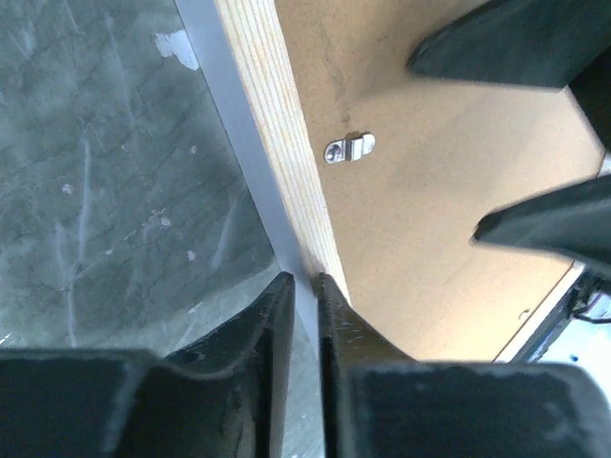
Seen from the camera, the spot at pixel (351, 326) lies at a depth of 9cm.
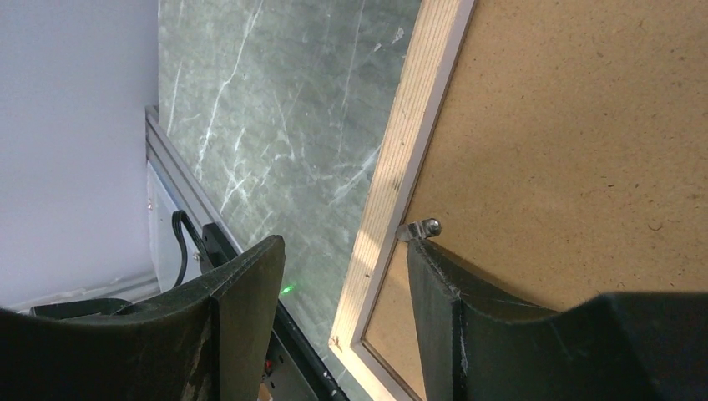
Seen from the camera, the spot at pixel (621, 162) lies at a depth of 10cm.
